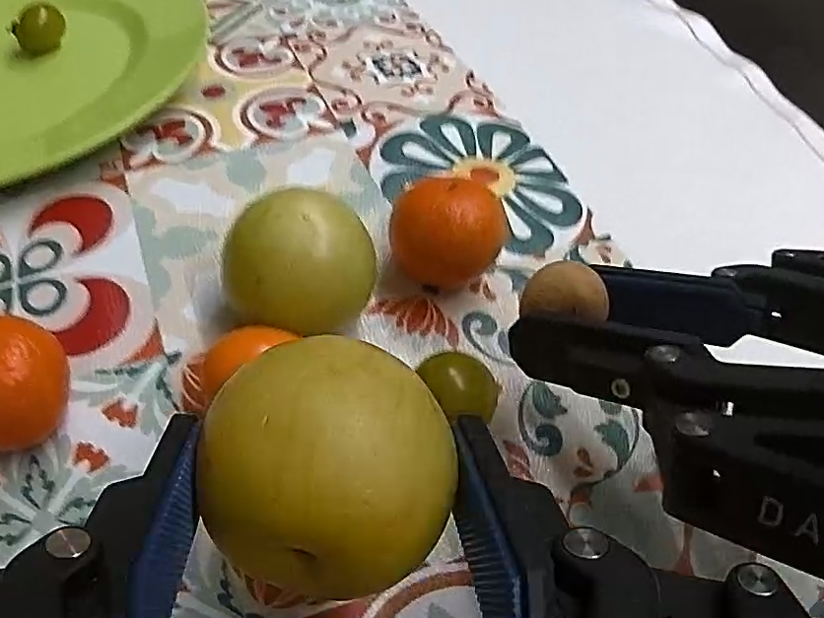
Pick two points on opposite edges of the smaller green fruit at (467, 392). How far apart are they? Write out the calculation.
Real size ≈ 2.5 cm
Opposite edges: (440, 352), (487, 421)
Size in the image = √((487 − 440)² + (421 − 352)²) = 83 px
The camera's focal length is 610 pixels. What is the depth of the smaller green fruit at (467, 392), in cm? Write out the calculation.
Distance = focal length × real size / size in the image = 610 × 2.5 / 83 = 18.4 cm
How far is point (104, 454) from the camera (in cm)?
16.8
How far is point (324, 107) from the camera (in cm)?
28.0
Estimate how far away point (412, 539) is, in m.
0.095
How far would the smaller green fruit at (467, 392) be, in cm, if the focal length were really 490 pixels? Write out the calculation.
Distance = focal length × real size / size in the image = 490 × 2.5 / 83 = 14.8 cm
